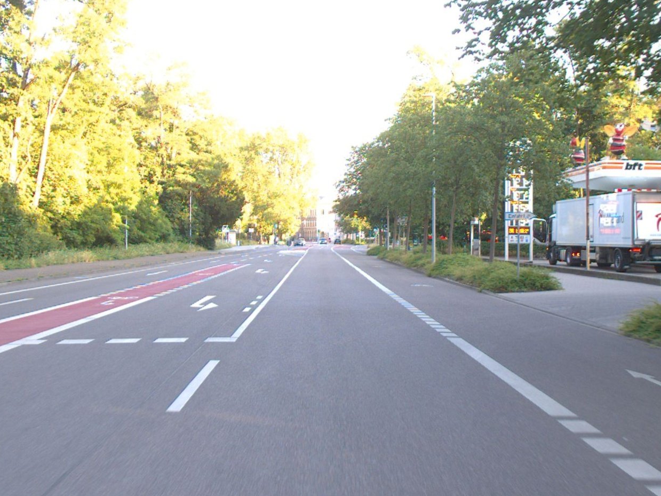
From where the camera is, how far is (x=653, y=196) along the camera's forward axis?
4029cm

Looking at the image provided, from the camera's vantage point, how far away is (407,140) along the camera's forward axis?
48384 millimetres

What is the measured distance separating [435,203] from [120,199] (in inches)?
1103

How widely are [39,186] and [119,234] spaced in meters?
11.8

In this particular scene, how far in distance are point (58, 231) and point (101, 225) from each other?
212 inches

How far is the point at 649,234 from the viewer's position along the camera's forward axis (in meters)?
39.3

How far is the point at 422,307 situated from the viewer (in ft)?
65.2

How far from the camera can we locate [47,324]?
15.9m

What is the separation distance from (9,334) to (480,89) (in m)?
21.4

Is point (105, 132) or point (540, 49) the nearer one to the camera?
point (540, 49)

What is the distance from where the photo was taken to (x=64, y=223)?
55249mm

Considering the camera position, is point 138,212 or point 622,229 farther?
point 138,212

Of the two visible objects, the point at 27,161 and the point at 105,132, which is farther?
the point at 105,132

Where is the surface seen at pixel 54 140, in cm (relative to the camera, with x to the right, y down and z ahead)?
(-1850, -683, 5789)

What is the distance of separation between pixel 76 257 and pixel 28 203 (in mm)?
4749

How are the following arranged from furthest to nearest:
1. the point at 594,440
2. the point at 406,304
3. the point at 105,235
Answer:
the point at 105,235
the point at 406,304
the point at 594,440

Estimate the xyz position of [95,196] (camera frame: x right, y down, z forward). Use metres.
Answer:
(-15.97, -3.38, 58.90)

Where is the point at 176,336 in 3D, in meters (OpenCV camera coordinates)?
(-2.38, 1.31, 13.42)

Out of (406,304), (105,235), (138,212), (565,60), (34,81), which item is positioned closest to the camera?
(565,60)

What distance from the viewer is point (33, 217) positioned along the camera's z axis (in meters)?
49.3

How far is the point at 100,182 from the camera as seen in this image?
61.7 m

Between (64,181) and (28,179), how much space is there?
6.42 metres

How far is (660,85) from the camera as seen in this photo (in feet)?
46.8
